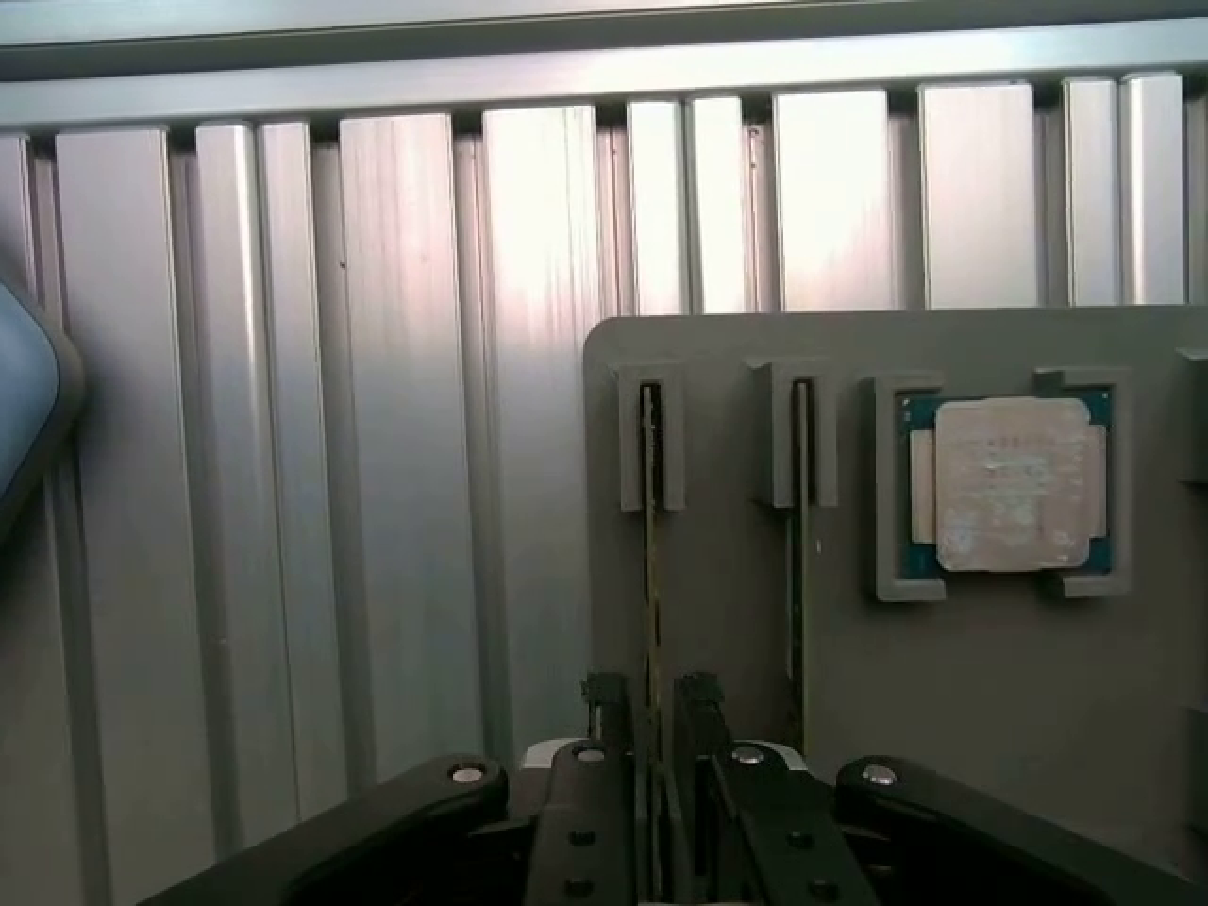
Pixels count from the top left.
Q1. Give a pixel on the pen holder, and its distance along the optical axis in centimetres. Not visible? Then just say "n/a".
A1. n/a

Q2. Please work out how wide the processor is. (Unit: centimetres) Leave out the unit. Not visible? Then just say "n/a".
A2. 4.8

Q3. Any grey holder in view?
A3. Yes.

